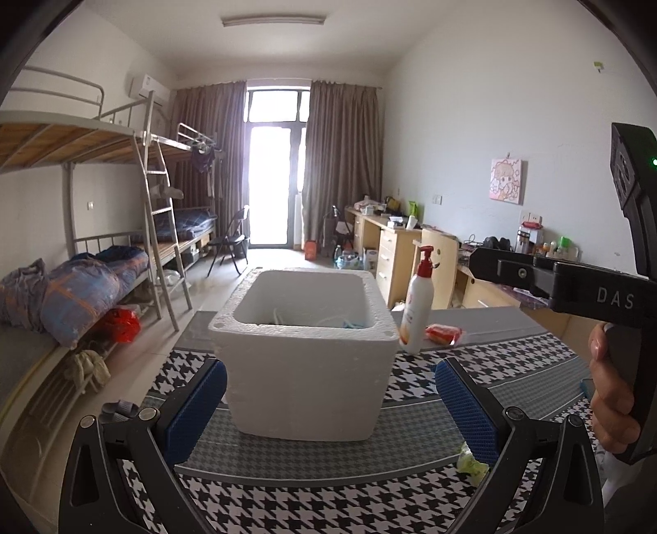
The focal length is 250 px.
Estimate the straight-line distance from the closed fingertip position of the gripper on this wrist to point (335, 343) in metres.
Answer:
0.079

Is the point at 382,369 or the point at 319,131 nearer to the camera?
the point at 382,369

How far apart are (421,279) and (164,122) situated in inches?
170.65

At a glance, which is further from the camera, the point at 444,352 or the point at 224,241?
the point at 224,241

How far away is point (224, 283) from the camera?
257.8 cm

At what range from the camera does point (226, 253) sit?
3348 millimetres

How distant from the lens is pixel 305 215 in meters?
3.668

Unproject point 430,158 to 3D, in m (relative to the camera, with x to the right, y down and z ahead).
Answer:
(1.024, -1.299, 2.206)

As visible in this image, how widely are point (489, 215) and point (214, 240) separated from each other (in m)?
2.920

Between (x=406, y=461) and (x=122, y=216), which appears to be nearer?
(x=406, y=461)

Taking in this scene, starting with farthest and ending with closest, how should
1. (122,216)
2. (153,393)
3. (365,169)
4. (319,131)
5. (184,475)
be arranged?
(365,169), (319,131), (122,216), (153,393), (184,475)

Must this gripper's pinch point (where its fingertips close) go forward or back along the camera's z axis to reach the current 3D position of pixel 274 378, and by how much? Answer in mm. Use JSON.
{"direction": "forward", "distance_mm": 93}

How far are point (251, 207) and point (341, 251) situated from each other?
1675 mm

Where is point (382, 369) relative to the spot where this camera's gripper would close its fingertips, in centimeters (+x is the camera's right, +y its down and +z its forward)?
(4.8, 4.2, 9.1)

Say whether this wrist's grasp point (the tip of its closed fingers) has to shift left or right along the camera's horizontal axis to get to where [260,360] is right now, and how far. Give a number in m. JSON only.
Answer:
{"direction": "left", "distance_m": 0.063}

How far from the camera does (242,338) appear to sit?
0.206 meters

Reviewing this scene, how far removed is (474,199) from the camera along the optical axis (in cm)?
165.5

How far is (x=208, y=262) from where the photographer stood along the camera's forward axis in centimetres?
314.6

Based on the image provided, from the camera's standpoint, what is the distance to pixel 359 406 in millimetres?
242

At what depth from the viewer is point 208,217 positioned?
3.093 m

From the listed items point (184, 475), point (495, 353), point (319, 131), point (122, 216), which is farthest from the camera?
point (319, 131)

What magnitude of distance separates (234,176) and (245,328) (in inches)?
146.48

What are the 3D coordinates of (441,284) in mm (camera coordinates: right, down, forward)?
(580, -7, 1237)

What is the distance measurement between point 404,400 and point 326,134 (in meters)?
3.819

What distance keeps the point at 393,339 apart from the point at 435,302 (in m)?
1.231

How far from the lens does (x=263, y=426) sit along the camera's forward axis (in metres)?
0.257

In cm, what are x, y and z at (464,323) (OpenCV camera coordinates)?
(33.0, 9.3, 56.0)
